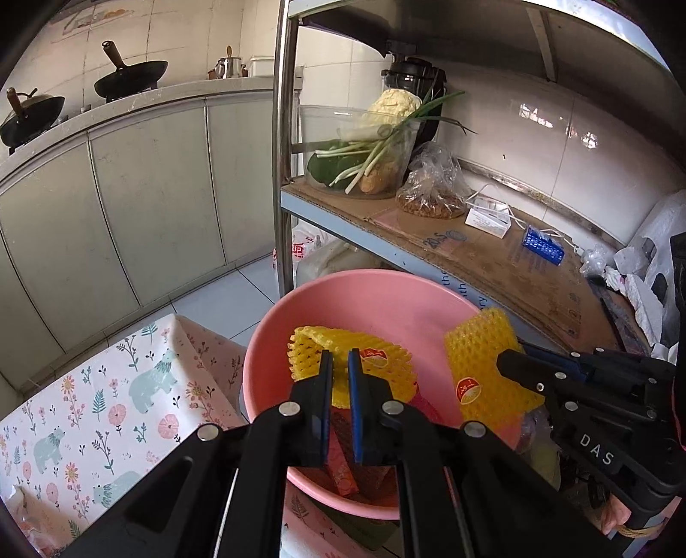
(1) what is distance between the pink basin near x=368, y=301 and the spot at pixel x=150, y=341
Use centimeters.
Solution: 23.0 cm
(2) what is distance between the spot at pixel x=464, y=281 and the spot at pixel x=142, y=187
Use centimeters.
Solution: 86.9 cm
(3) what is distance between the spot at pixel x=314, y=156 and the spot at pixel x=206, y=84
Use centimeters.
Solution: 57.7 cm
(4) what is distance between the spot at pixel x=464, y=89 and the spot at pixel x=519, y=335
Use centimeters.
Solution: 58.6 cm
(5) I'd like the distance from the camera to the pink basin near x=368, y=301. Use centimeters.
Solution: 28.0 cm
